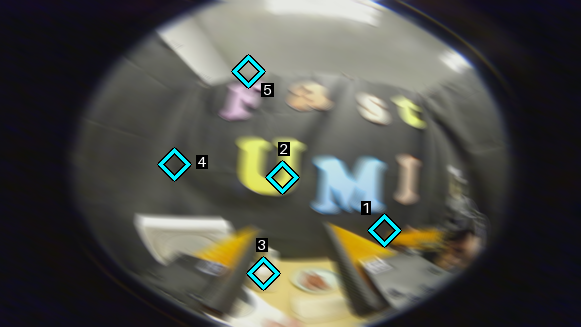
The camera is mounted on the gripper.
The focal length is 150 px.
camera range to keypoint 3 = 38.6 cm
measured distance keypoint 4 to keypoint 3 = 92.9 cm
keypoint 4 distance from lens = 76.4 cm
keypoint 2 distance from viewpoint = 74.8 cm
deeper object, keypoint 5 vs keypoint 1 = keypoint 5
